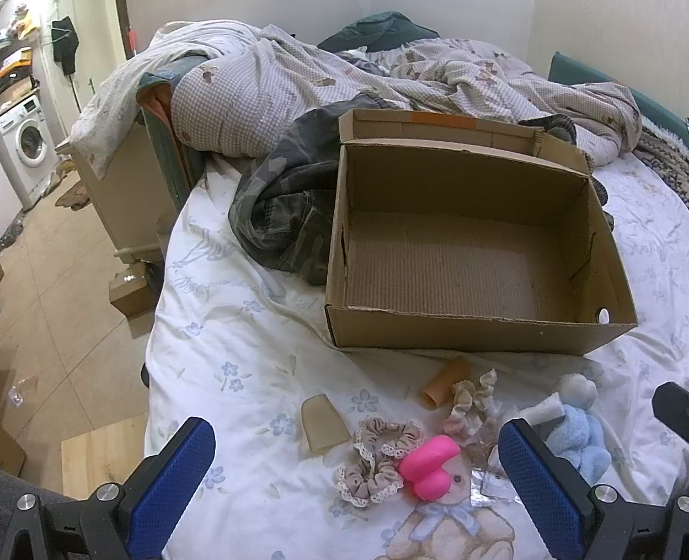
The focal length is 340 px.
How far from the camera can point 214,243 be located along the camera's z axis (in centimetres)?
42.5

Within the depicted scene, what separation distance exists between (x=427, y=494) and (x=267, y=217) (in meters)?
0.339

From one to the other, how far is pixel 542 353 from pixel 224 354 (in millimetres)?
316

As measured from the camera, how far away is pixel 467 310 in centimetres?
33.8

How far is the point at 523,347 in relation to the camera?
28.2cm

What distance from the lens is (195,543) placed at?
0.183m

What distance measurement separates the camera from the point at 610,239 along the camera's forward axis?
0.878 ft

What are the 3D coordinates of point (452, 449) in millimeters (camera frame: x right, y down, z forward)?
(78, 122, 216)

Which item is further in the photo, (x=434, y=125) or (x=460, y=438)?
(x=434, y=125)

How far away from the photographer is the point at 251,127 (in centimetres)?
50.4

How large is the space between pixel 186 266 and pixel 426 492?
37.3 cm

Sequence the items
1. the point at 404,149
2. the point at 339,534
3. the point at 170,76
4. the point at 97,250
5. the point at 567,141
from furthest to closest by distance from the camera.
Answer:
1. the point at 97,250
2. the point at 170,76
3. the point at 567,141
4. the point at 404,149
5. the point at 339,534

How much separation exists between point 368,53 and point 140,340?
1.404 m

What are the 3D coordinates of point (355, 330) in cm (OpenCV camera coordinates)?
(0.9, 4.0, 27.1)

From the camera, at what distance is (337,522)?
0.663ft

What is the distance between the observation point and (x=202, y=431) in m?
0.095

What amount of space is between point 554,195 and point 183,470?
424 millimetres

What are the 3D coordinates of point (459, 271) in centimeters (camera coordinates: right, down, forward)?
(12.8, -1.2, 36.5)

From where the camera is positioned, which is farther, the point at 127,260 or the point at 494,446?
the point at 127,260

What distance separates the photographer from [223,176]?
55.8 cm

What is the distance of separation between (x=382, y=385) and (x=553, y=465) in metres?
0.222

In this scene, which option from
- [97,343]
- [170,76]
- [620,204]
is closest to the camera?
[170,76]
